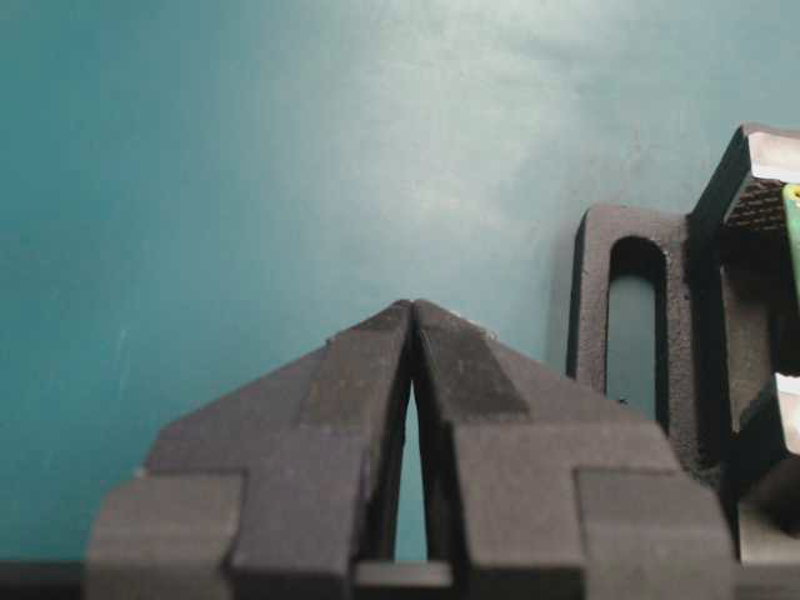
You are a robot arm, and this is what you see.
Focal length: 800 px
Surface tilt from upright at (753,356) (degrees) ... 70 deg
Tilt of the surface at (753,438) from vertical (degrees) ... 3 deg
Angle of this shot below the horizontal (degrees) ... 54 deg
